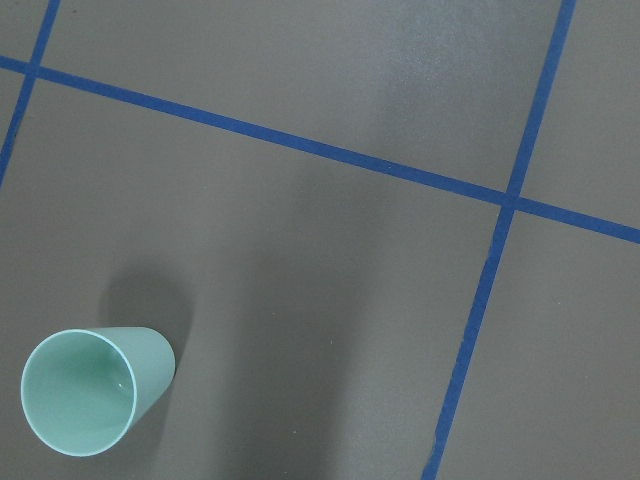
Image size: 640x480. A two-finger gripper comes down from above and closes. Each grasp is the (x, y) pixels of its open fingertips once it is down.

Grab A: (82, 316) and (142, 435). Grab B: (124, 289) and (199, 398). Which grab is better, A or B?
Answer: A

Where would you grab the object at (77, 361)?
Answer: [[77, 319], [128, 442]]

